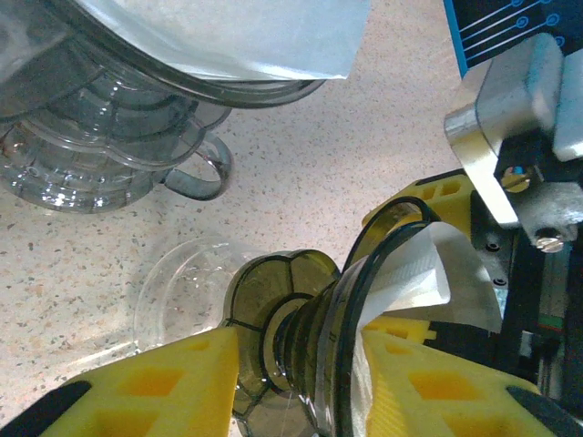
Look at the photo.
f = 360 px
Seen from the camera, point column 522, row 62 lies at a depth of 3.5 inches.
The depth gap between point column 516, row 53 and the farther point column 189, row 309 is 5.9 inches.
The image puts point column 501, row 188 at a depth of 3.2 inches.
The distance from point column 522, row 62 to point column 189, row 309 is 9.0 inches.
From where the picture was taken, point column 539, row 116 is about 3.0 inches away.
Measured from the camera, point column 337, row 159 is 14.6 inches away.
